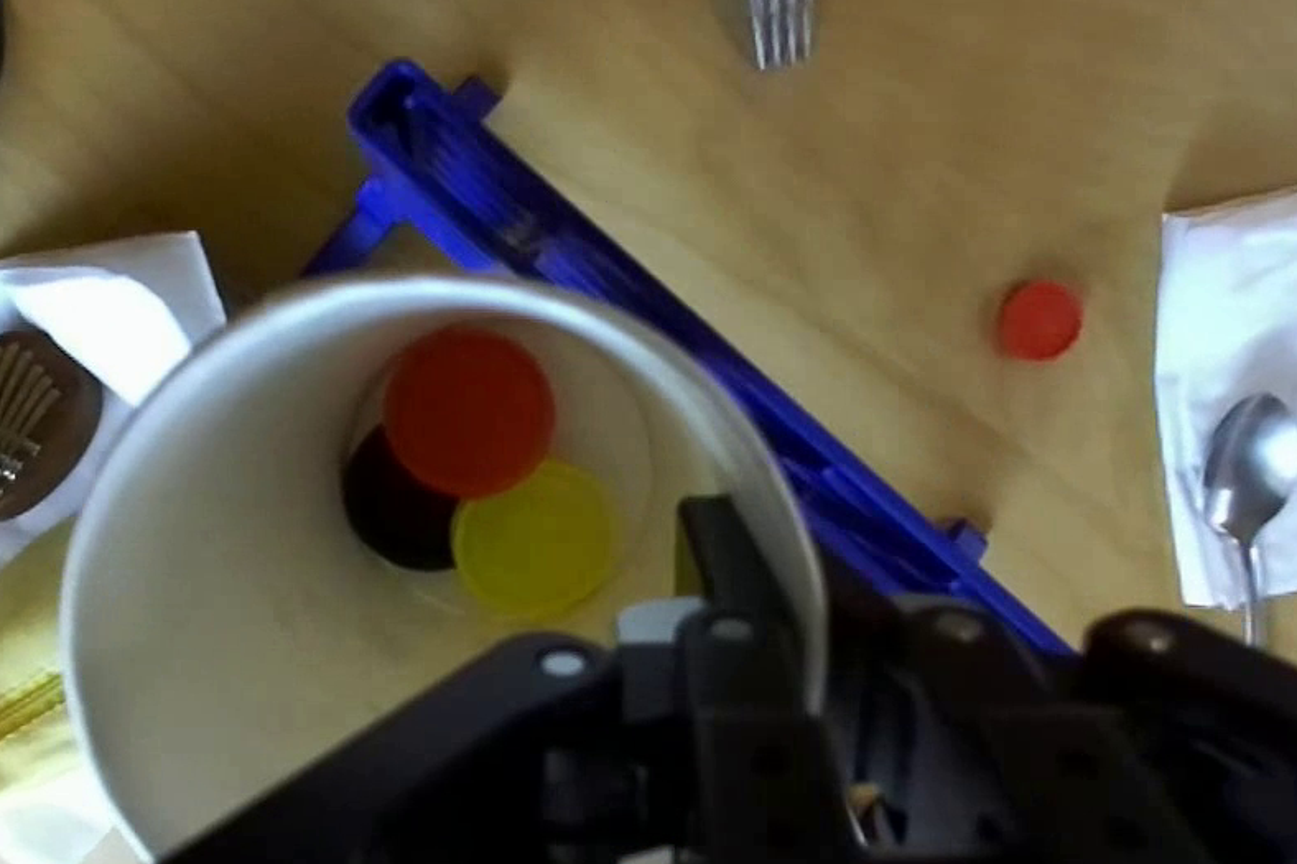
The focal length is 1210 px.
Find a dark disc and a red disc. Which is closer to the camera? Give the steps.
Dark disc: pixel (389, 507), depth ≈ 22.7 cm
Red disc: pixel (1039, 318), depth ≈ 47.6 cm
Compare the depths: 22.7 < 47.6
Closer to the camera: dark disc
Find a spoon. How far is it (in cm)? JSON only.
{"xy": [1255, 458], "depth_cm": 48.2}
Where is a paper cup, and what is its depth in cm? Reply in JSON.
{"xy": [185, 622], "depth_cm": 17.8}
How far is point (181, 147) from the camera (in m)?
0.45
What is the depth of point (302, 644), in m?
0.20
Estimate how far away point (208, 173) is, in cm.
45.5
